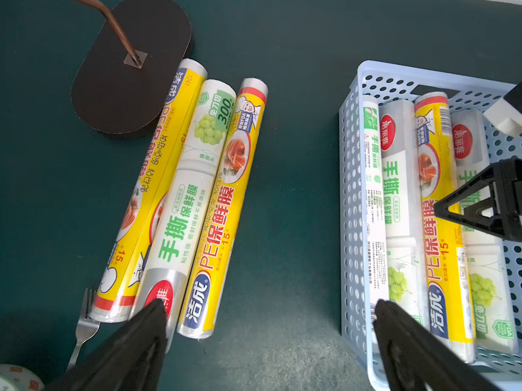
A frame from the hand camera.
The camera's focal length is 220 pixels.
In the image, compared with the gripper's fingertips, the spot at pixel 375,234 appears higher.
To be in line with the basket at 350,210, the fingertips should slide 10 cm to the right.
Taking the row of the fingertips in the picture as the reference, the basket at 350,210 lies above it.
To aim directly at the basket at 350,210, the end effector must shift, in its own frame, down.
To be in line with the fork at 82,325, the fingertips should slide 22 cm to the left.
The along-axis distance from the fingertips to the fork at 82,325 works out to 10 cm.
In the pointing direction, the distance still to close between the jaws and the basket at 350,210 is 18 cm.
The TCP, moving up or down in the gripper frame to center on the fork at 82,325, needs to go 15 cm down.
